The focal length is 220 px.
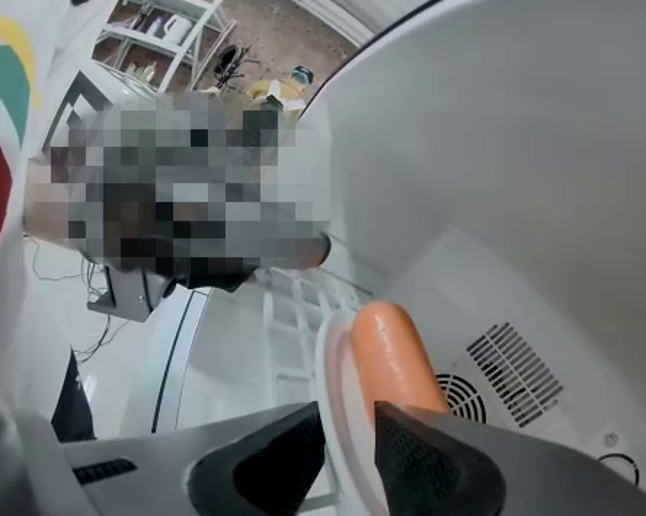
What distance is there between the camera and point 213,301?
24.3 centimetres

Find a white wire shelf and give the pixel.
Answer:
(291, 310)

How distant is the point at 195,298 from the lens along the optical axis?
1.662 ft

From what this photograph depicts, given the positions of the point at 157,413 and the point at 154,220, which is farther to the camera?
the point at 157,413

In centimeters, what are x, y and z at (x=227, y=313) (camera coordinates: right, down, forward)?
(-11.5, 6.3, 24.9)

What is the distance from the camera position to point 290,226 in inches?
4.60

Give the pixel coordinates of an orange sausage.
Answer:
[397, 356]

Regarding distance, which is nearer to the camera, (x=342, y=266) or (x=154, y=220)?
(x=154, y=220)

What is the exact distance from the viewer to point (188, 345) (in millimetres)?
394

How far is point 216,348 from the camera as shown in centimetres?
27.5

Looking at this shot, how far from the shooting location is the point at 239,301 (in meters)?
0.240

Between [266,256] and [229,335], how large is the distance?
198mm

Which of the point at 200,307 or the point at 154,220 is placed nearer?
the point at 154,220

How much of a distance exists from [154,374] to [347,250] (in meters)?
0.390

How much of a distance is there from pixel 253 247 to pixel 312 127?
13.6 cm

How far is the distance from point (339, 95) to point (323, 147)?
4.8 cm

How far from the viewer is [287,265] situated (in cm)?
12.3

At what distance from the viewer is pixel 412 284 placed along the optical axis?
0.859 ft

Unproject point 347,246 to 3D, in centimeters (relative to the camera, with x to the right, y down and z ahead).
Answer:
(2.9, -1.5, 27.1)

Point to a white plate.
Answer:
(339, 391)
